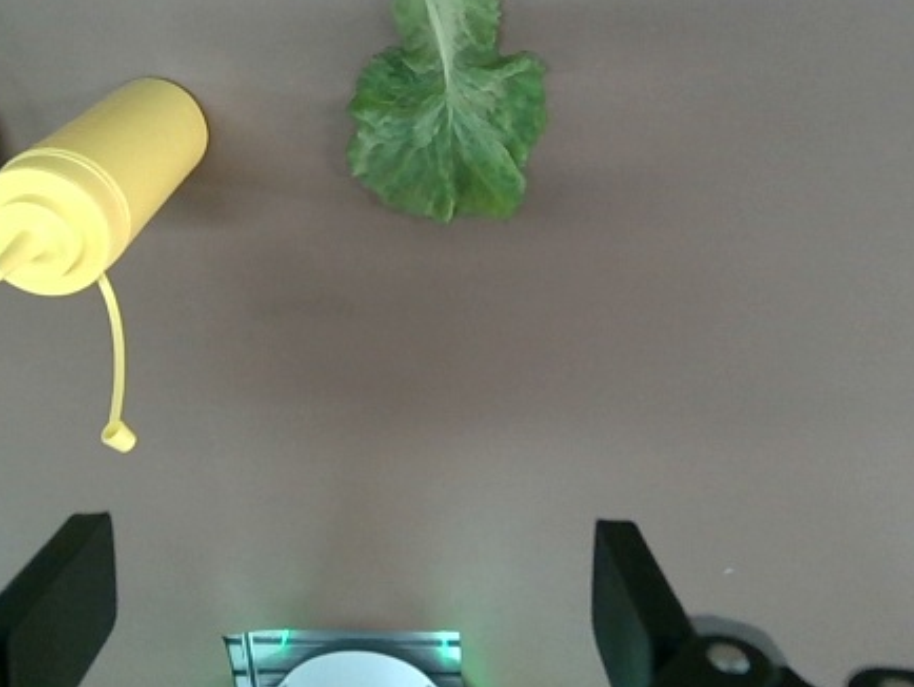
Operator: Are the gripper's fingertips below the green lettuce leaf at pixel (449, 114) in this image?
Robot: Yes.
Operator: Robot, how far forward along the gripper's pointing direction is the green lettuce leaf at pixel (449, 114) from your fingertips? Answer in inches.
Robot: Ignoring sideways offset, the green lettuce leaf at pixel (449, 114) is ahead of the fingertips along the gripper's axis by 12.8 in.
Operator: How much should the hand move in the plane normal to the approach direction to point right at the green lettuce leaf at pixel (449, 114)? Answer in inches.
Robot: To point right at the green lettuce leaf at pixel (449, 114), I need to shift 1.3 in to the right and 3.8 in up.
